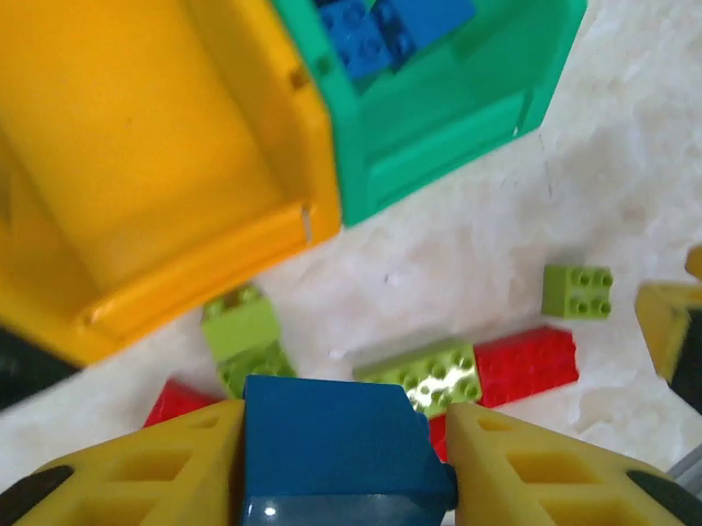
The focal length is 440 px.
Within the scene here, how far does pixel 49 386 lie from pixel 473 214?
22.3 cm

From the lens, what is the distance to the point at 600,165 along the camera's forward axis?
27.8cm

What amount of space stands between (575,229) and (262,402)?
25.0 cm

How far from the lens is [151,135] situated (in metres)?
0.201

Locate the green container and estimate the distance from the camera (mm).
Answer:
(440, 142), 197 mm

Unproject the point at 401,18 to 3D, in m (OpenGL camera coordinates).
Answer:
(0.023, 0.113, -0.200)

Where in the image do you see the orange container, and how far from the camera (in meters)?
(142, 164), 0.200 meters

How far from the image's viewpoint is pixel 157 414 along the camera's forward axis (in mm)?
190

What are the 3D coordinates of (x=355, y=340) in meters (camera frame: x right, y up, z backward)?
(0.002, -0.042, -0.236)

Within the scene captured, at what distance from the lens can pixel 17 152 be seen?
0.607 ft

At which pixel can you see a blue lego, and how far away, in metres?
(330, 434), 0.083 metres

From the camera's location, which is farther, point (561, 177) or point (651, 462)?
point (651, 462)

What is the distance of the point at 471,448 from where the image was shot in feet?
0.236

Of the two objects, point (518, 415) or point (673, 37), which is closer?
point (518, 415)

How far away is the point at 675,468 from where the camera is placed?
0.302 m

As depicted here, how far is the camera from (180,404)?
0.634ft

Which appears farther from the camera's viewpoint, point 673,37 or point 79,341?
point 673,37

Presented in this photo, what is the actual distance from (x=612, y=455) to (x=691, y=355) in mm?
117

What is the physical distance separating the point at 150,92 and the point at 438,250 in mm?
167

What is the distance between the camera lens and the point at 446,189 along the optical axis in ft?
0.814
